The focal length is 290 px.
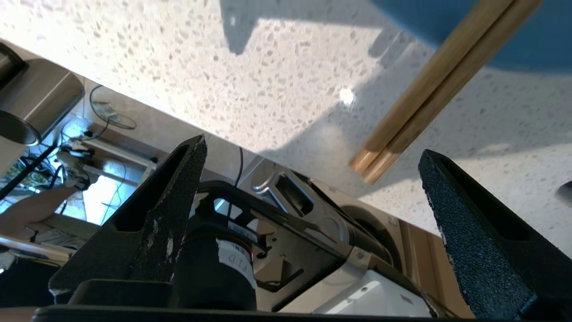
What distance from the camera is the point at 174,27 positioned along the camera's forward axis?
14.0 centimetres

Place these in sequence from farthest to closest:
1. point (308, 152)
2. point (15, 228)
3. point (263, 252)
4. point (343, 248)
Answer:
point (15, 228) → point (343, 248) → point (263, 252) → point (308, 152)

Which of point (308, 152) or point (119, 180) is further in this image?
point (119, 180)

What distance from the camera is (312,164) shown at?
0.697 ft

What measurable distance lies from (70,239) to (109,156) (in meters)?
0.46

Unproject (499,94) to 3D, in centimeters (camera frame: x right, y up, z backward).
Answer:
(10.8, 3.7, -14.9)

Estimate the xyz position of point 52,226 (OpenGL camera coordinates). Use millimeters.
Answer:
(-1228, -315, -1504)

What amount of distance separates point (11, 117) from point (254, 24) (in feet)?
4.28

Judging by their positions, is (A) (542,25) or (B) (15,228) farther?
(B) (15,228)

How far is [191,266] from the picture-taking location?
263mm

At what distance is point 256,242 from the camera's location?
318mm

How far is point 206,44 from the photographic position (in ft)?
0.48

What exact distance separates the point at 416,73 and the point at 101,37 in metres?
0.16

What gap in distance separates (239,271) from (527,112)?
0.807 feet

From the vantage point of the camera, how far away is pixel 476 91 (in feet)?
0.49

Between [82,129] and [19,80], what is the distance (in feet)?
1.15

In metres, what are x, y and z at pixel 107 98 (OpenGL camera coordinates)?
(-0.785, 0.293, -1.259)

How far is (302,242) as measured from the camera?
0.35 metres

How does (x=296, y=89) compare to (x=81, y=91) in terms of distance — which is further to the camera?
(x=81, y=91)

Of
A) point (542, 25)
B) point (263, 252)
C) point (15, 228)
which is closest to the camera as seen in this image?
point (542, 25)

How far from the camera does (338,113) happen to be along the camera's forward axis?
0.17 meters

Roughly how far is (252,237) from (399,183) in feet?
0.56

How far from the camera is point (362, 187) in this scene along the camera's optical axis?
0.23 m
